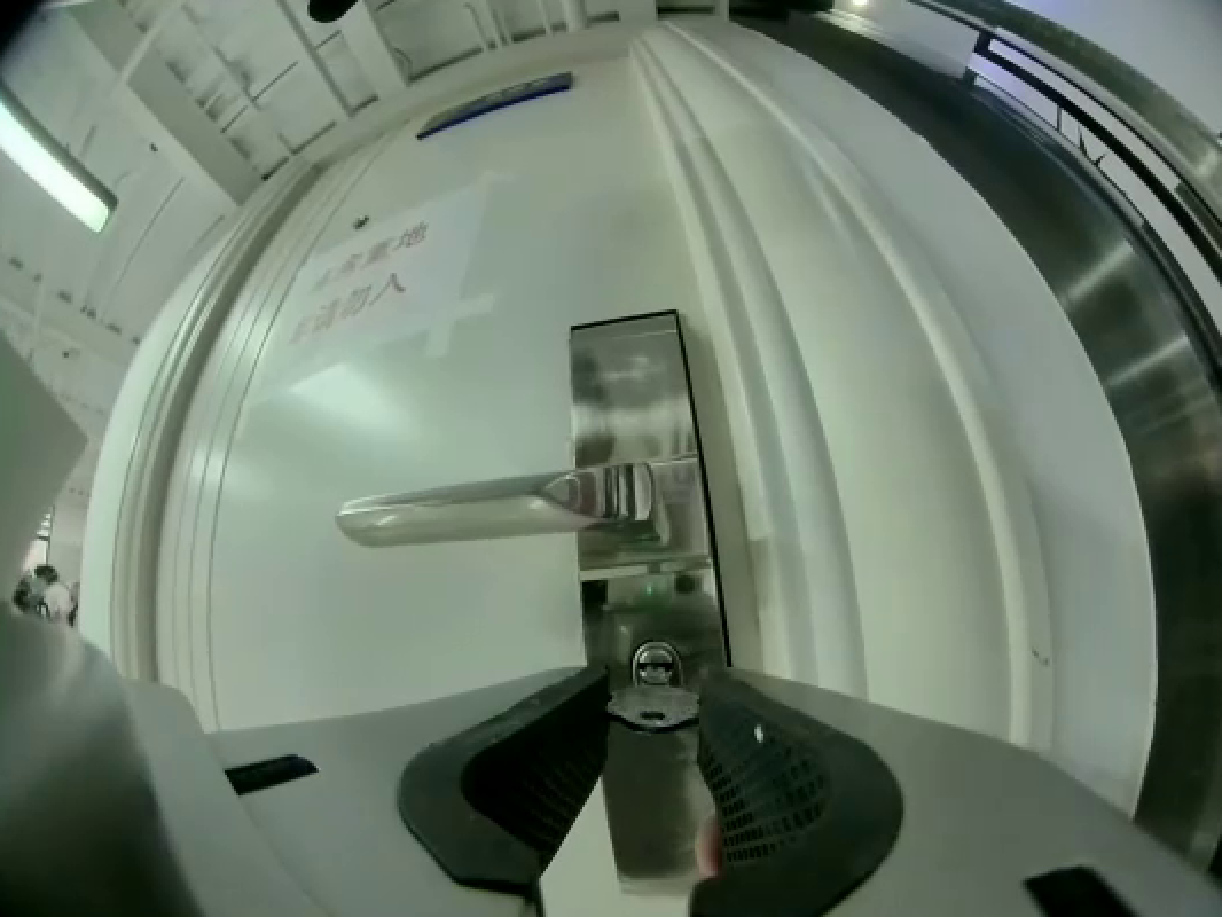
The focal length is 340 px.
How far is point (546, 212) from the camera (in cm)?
25.3
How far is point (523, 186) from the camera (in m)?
0.272
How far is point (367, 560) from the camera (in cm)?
19.3
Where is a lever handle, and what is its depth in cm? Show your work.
Pixel: (617, 494)
Edge pixels: (493, 482), (500, 537)
Size in pixels = √((500 − 493)² + (537 − 482)²) = 55 px
Physical size ≈ 2.0 cm
Depth = focal length × physical size ÷ size in pixels = 340 × 2.0 ÷ 55 = 12.4 cm
